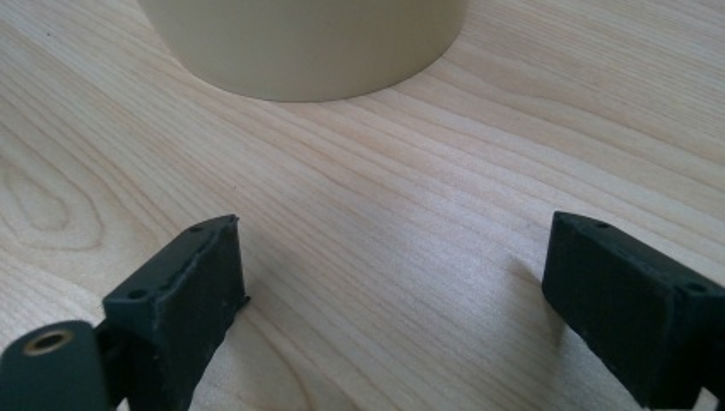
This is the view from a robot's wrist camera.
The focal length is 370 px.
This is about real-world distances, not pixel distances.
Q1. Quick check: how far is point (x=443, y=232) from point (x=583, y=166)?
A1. Approximately 5.4 centimetres.

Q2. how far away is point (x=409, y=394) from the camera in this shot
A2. Approximately 8.9 centimetres.

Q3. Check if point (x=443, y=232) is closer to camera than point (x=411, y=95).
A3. Yep.

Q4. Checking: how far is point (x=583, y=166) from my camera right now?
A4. Approximately 12.1 centimetres.

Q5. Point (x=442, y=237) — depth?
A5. Approximately 10.9 centimetres.

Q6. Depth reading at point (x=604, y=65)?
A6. Approximately 14.3 centimetres.

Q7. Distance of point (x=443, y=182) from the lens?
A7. Approximately 11.8 centimetres.

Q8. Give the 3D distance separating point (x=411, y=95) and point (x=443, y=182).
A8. Approximately 3.8 centimetres.

